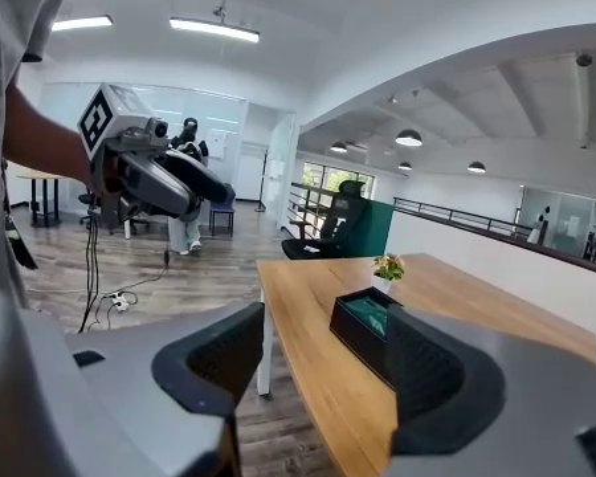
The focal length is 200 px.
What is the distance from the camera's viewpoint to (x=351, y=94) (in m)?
1.96

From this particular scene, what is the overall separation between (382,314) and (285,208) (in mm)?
3801

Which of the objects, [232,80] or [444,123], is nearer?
[232,80]

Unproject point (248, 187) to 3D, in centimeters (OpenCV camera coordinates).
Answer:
(-133.5, -132.1, 516.3)

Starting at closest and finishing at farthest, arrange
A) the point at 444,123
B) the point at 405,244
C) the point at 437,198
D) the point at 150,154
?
the point at 150,154 → the point at 405,244 → the point at 444,123 → the point at 437,198

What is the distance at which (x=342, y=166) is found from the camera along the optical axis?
5.54m

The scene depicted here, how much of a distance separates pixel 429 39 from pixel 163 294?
10.059 feet

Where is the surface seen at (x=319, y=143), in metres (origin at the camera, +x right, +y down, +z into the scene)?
(0.590, -2.741, 5.350)

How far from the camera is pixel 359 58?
176.2 centimetres

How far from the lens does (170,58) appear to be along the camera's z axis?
2.38 meters

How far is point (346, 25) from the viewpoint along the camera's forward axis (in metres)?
1.97

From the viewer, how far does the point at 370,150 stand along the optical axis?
5.45 m

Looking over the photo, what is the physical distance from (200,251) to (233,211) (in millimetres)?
1042

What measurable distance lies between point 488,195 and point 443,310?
5.86 meters

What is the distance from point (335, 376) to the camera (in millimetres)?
343

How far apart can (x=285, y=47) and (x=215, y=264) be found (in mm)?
3756

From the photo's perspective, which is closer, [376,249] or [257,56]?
[376,249]

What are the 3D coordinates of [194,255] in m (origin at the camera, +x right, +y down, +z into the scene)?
(-1.317, 0.231, 2.469)

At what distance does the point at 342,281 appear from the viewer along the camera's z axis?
2.303 ft

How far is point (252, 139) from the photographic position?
183.73 inches

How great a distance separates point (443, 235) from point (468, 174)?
5.59m

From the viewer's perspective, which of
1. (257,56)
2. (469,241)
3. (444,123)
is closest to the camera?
(469,241)

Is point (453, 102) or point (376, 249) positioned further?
point (453, 102)
